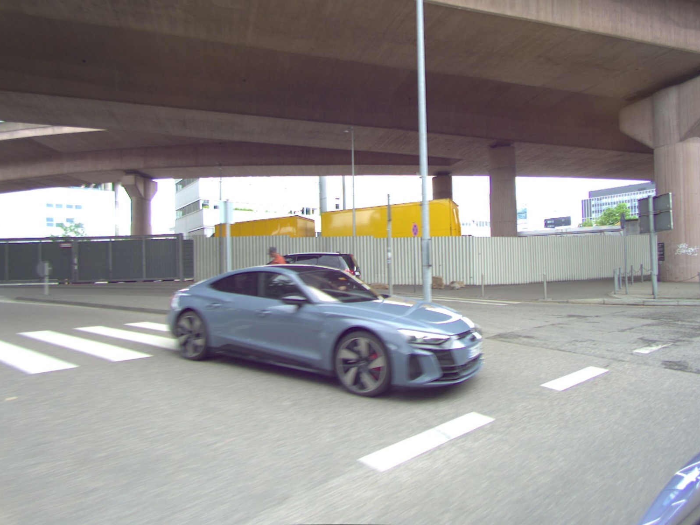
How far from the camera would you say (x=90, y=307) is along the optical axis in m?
12.8

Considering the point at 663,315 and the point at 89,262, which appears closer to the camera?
the point at 663,315

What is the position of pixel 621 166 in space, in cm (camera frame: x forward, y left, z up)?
(4194, -2584, 882)

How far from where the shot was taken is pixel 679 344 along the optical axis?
7642mm

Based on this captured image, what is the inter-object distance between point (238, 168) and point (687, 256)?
111 feet

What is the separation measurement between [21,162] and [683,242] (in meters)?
54.0

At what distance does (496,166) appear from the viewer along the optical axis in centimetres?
3296

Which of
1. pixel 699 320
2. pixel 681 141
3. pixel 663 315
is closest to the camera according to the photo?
pixel 699 320

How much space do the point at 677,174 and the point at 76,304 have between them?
26.9 m

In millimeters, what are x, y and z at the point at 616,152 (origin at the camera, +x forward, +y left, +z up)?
(37065, -22460, 8973)

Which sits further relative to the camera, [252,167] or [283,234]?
[252,167]

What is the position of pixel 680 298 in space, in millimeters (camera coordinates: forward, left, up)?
(14370, -10758, -1128)

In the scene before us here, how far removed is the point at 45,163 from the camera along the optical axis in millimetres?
41634

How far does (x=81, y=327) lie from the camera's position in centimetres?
913

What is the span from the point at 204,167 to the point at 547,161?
3146cm

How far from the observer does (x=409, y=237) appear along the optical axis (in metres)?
22.9

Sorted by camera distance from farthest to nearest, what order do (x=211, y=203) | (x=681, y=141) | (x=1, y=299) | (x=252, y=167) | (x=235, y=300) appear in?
(x=211, y=203)
(x=252, y=167)
(x=681, y=141)
(x=1, y=299)
(x=235, y=300)

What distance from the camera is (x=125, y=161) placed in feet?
131

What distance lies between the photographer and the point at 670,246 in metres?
22.3

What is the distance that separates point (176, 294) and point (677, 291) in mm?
18157

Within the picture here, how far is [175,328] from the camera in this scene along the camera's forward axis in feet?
21.5

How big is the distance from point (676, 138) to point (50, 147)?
48228 millimetres

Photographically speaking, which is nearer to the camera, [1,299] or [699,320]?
[699,320]
